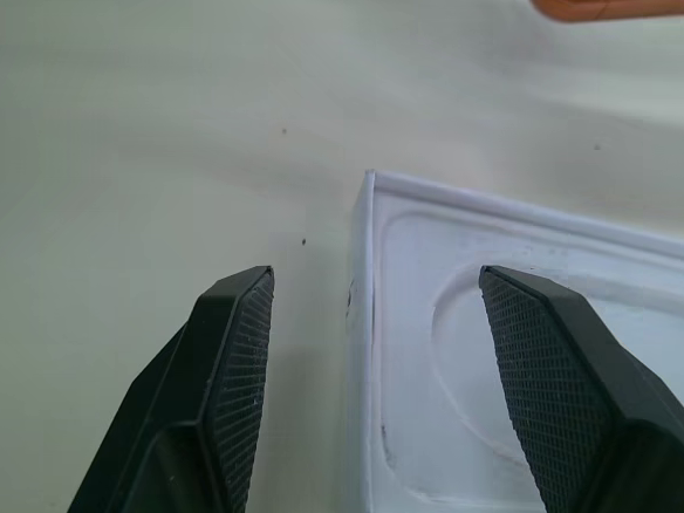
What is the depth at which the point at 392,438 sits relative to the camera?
0.111 m

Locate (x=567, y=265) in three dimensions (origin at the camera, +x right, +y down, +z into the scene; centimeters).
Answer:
(7.5, 0.3, 15.4)

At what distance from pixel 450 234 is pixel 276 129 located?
0.070 metres

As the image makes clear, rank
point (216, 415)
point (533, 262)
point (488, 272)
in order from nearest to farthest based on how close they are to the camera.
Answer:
point (216, 415), point (488, 272), point (533, 262)

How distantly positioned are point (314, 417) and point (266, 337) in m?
0.026

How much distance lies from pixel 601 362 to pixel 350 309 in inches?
2.81

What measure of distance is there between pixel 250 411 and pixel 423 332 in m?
0.065

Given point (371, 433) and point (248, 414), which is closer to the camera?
point (248, 414)

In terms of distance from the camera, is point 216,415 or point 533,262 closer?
point 216,415

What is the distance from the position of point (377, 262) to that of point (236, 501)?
8.0cm

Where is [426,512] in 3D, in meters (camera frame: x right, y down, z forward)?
(0.019, 0.056, 0.102)

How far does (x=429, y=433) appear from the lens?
0.113m

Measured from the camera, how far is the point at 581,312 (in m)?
0.072

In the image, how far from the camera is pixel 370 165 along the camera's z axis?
0.160 meters

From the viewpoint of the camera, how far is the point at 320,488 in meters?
0.101

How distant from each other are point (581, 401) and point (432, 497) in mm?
56

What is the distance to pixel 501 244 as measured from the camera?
5.95 inches

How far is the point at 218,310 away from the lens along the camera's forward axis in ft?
0.239

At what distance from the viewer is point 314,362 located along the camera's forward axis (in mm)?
117

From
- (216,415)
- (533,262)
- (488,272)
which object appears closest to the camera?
(216,415)

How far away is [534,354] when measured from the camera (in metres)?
0.077

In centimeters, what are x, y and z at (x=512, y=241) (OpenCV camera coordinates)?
(5.6, -0.5, 15.3)
